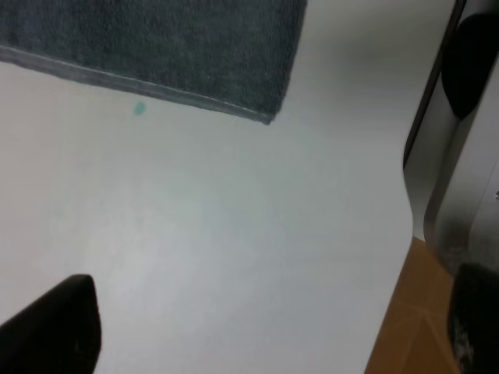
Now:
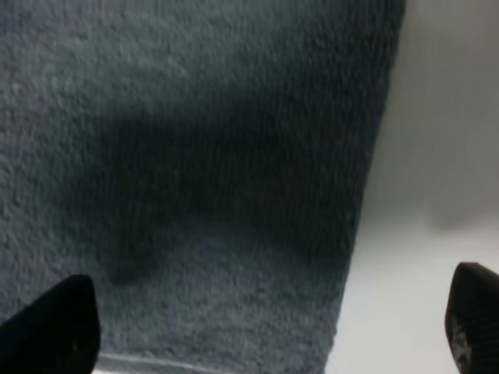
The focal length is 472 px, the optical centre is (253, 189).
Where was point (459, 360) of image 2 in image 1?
on the gripper
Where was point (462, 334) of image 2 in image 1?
on the gripper
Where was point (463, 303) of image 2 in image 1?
on the gripper
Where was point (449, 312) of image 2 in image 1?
on the gripper
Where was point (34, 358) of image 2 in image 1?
on the gripper
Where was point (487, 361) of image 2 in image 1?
on the gripper
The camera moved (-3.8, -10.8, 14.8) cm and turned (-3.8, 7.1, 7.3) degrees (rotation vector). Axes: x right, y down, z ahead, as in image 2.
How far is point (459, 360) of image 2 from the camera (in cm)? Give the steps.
Match in image 1: it moves with the camera, so can't triangulate
Depth by eye ≈ 9.0 cm
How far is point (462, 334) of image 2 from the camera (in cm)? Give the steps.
Match in image 1: it moves with the camera, so can't triangulate
Depth by eye ≈ 8.9 cm
